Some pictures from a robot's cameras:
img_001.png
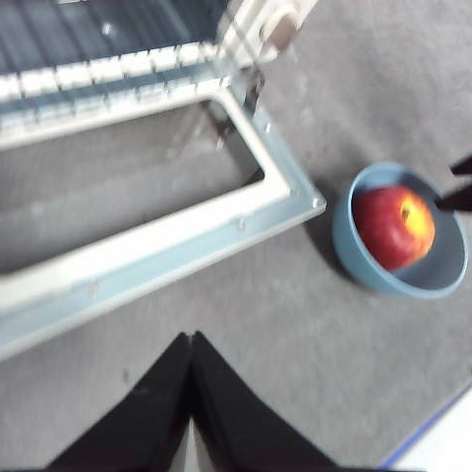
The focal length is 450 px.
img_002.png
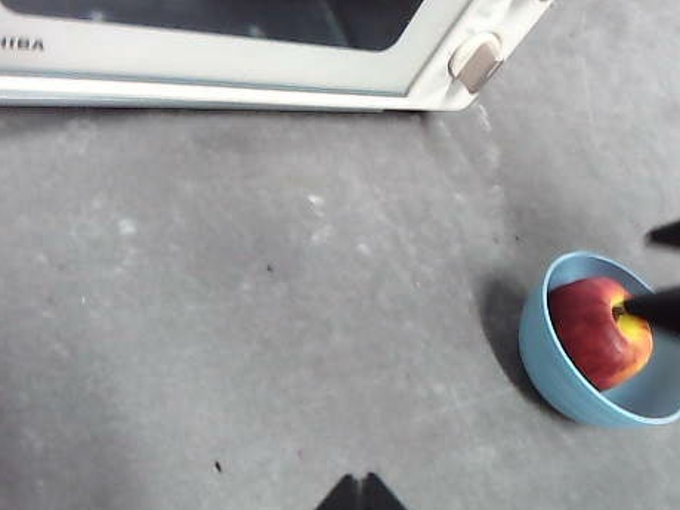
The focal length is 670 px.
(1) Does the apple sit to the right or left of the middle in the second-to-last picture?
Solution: right
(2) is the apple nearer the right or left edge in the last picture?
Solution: right
